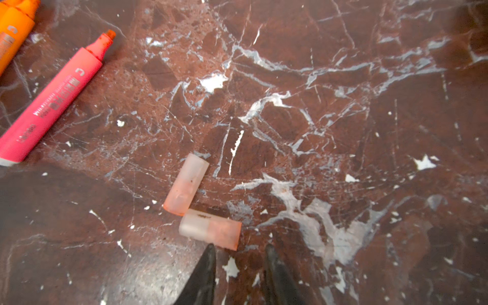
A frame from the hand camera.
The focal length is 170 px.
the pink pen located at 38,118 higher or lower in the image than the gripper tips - higher
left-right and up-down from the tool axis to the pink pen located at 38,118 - 14.4 cm left, then 5.3 cm up
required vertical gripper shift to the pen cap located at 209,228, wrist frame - 0.4 cm up
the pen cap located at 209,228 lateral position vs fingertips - 1.6 cm left
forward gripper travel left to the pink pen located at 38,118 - 6.3 cm
